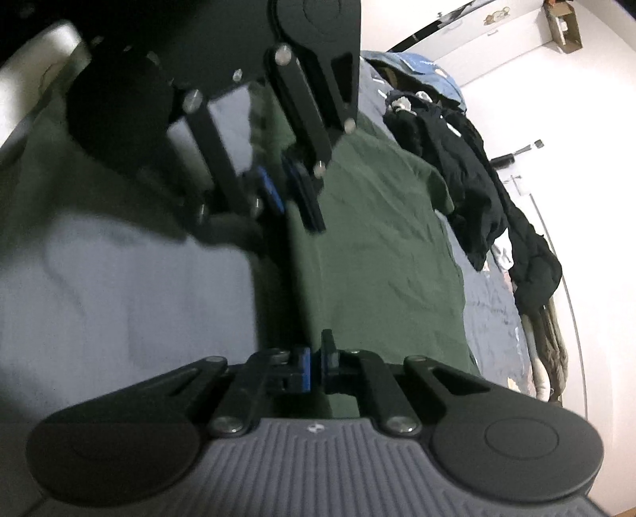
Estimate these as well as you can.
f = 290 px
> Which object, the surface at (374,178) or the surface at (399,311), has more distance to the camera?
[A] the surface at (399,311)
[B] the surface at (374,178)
B
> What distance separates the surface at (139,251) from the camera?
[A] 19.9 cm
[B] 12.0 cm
B
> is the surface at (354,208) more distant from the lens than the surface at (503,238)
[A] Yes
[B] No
B
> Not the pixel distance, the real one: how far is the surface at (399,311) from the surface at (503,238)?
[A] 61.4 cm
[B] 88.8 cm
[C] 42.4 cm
B
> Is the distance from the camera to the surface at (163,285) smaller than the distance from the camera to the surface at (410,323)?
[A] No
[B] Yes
B
